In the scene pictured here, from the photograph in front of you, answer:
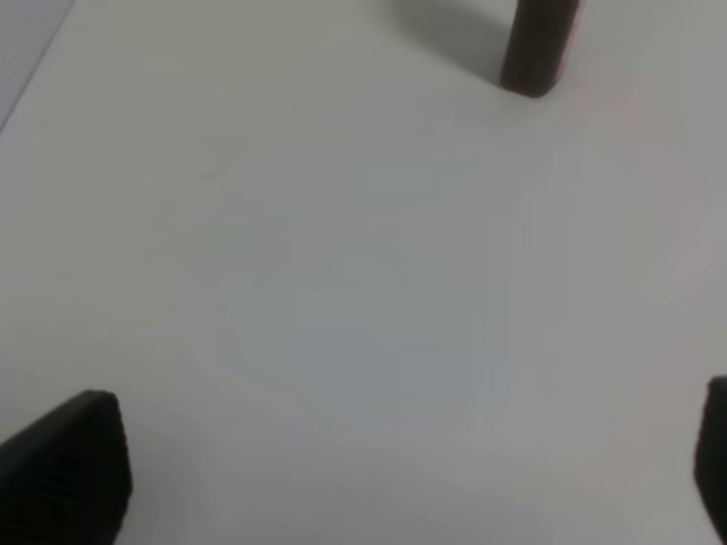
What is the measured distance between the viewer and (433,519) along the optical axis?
1.021 feet

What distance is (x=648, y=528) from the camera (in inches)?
12.26

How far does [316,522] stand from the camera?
0.31 meters

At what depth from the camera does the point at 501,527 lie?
1.017ft

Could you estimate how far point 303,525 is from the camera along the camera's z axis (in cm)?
30.8

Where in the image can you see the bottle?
(537,51)
